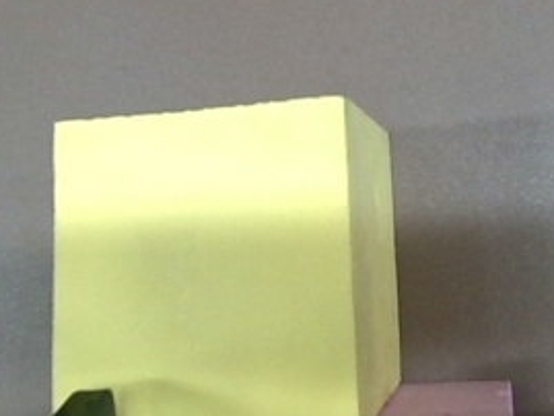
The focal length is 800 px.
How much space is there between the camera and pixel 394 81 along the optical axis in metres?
0.206

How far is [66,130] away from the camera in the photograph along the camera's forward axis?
6.46 inches

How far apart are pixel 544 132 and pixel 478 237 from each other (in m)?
0.032

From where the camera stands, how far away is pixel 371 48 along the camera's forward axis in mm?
208

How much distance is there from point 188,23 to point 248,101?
2.9 cm

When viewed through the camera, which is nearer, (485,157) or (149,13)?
(485,157)

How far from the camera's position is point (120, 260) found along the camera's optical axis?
0.527ft

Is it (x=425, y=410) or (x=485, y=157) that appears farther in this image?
(x=485, y=157)

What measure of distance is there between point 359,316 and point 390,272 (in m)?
0.042

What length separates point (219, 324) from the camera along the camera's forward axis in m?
0.156

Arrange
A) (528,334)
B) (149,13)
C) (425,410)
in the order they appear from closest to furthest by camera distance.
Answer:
1. (425,410)
2. (528,334)
3. (149,13)

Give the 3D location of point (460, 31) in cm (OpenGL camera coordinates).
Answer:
(4.8, 4.6, -20.2)

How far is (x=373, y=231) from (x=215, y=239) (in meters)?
0.038

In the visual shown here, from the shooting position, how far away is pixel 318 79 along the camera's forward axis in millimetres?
212

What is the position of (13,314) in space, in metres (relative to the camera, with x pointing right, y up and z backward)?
(-0.069, -0.027, -0.232)

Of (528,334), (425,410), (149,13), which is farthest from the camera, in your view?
(149,13)

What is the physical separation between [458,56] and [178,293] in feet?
0.315

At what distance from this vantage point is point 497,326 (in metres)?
0.197

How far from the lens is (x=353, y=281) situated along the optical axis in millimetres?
151

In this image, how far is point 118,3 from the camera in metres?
0.229

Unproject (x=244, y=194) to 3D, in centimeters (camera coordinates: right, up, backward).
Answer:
(-0.6, 0.3, -15.5)
